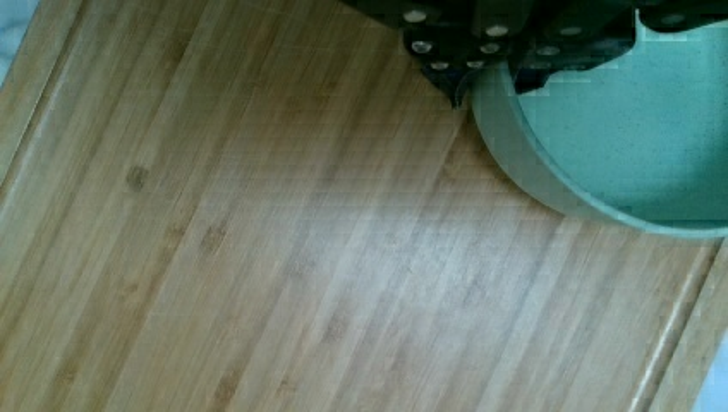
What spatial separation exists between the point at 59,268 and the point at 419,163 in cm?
14.7

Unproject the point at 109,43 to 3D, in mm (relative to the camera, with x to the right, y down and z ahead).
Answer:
(-103, -62, 209)

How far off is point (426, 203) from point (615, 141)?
73 millimetres

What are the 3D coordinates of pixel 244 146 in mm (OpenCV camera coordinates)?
(-50, -21, 209)

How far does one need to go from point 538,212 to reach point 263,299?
11.3 centimetres

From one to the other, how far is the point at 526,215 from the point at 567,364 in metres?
0.06

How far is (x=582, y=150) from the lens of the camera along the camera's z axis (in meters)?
0.20

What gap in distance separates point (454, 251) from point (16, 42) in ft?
0.67

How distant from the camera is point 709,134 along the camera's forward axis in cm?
19.6

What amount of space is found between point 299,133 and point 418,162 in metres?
0.05

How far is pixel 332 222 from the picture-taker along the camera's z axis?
209 mm

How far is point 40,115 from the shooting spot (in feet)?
0.68

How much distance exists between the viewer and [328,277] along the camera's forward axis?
208mm

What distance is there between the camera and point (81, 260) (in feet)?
0.68

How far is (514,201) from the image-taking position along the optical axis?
20.8cm

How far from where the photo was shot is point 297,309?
0.683 ft

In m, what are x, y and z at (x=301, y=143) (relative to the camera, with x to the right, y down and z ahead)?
(-0.028, -0.023, 0.209)

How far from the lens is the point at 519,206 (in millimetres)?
208
